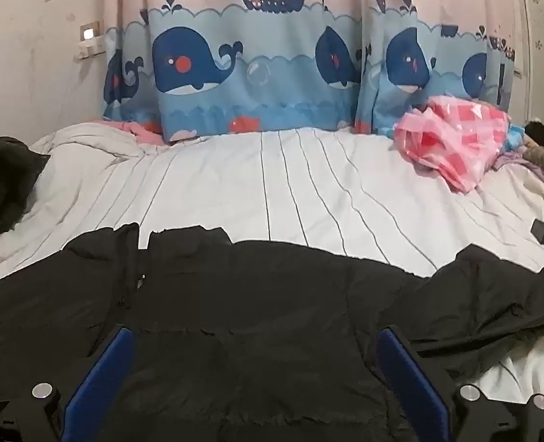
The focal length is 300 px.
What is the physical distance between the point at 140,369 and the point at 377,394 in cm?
19.2

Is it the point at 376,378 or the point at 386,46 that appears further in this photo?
the point at 386,46

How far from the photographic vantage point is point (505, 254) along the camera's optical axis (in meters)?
0.40

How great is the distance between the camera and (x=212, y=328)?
26.7 cm

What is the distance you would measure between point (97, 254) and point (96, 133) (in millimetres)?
583

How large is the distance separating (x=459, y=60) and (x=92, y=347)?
4.481ft

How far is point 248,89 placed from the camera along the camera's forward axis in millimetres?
897

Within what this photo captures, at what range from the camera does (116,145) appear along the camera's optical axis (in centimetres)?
78.6

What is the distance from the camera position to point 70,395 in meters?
0.06

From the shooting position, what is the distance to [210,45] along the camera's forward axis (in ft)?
2.72

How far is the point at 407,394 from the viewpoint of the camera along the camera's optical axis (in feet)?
0.26

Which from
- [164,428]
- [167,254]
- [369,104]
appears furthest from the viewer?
[369,104]

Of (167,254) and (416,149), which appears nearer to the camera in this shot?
(167,254)

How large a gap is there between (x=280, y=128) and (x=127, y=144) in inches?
19.01

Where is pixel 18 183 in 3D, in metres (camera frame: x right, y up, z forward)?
(-0.572, 0.101, 0.498)

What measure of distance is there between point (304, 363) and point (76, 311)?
249 mm

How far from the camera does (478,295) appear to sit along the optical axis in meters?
0.23

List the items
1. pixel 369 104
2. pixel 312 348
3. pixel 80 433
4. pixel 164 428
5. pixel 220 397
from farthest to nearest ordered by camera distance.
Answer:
pixel 369 104 → pixel 312 348 → pixel 220 397 → pixel 164 428 → pixel 80 433

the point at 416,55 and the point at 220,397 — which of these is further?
the point at 416,55

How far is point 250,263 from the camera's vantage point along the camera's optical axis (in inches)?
14.16

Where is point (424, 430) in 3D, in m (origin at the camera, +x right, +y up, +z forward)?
(0.046, -0.059, 0.063)

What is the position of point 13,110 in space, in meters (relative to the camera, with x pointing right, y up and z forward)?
(-1.034, 0.484, 0.818)

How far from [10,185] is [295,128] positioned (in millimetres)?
834
